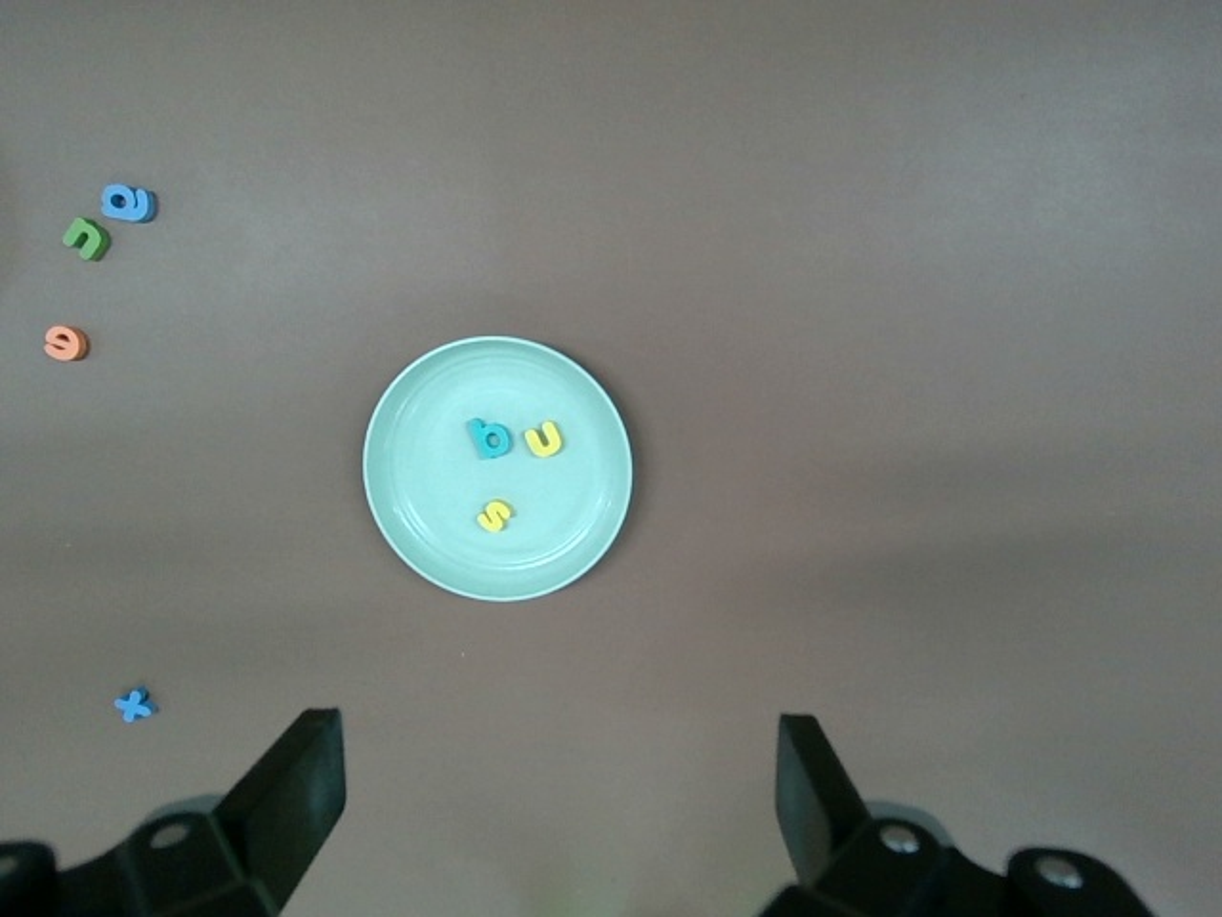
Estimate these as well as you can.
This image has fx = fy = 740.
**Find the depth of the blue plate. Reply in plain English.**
About 56.3cm from the camera.

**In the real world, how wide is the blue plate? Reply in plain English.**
About 19.7cm across.

